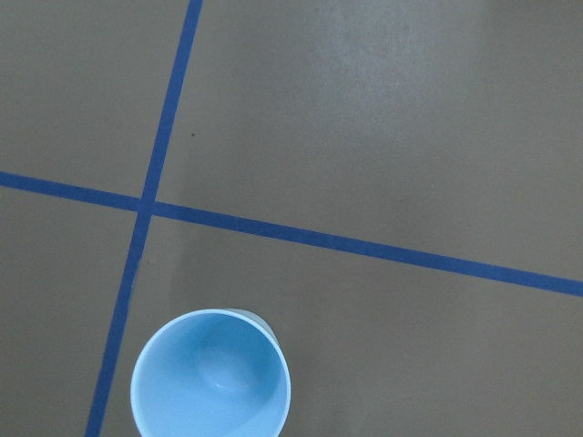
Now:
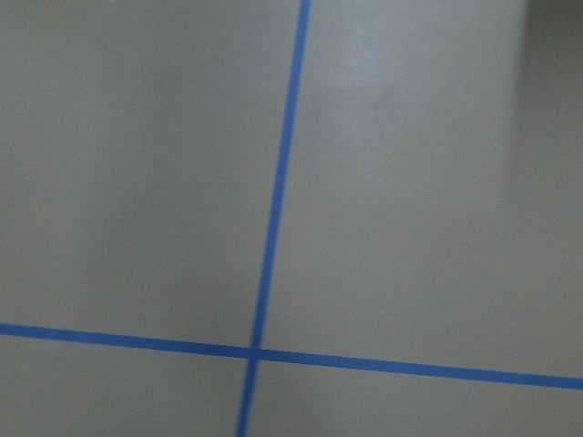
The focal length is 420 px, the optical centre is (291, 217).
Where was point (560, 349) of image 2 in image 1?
[537, 239]
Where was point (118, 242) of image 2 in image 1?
out of view
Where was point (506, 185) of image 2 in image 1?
[484, 25]
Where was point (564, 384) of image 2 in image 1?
[538, 286]
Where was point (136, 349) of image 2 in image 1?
out of view
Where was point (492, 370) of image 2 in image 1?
[442, 257]
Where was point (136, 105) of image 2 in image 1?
out of view
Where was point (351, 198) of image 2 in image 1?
[281, 24]
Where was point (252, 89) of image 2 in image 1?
out of view
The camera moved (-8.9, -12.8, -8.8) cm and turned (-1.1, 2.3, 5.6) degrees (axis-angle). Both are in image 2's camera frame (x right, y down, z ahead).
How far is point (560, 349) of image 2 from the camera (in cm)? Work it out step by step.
Same point in image 1: (537, 239)
Lens distortion: small
Corrected for the turn = (537, 239) rotated by (1.1, -2.3, -5.6) degrees = (515, 208)
Disparity in y = 208 - 349 = -141 px
Pixels from centre = 208 - 217 = -9 px
Depth = (focal length × move down - pixels from centre × move ahead) / disparity = (420 × (-12.8) - (-9) × (-8.8)) / (-141) = (-5376 - 79.2) / (-141) = -5455.2 / (-141) = 38.7 cm
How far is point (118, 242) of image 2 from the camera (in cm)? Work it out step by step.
Same point in image 1: out of view, so can't triangulate
Depth by eye ≈ 38.4 cm
